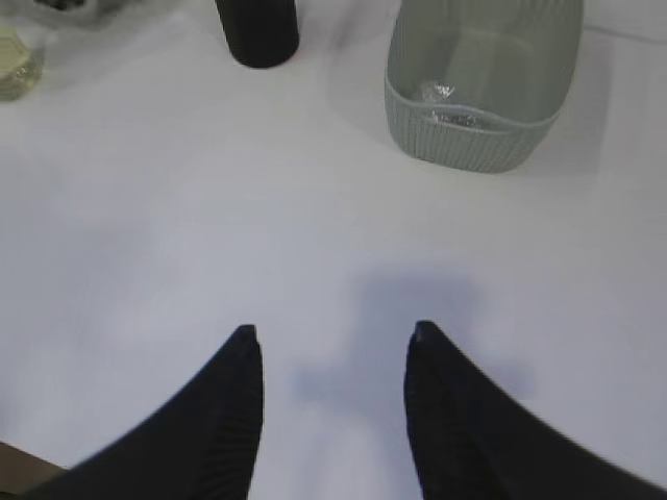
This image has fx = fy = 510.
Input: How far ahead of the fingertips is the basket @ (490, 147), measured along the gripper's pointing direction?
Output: 0.331 meters.
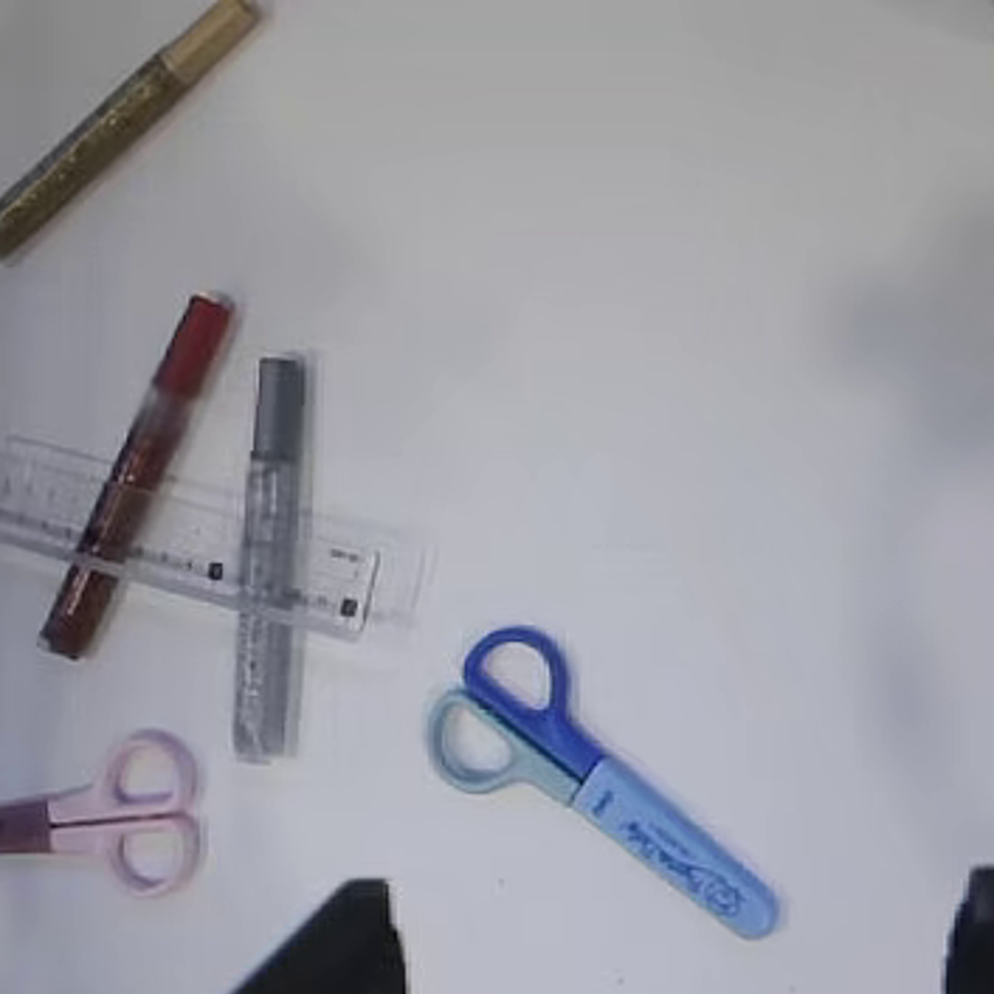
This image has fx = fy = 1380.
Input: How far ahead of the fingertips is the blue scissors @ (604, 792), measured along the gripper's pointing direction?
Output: 0.251 meters.
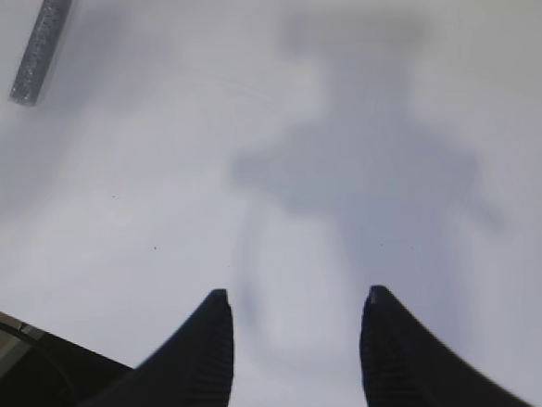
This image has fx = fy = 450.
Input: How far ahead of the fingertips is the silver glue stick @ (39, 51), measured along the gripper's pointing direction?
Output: 0.246 meters.
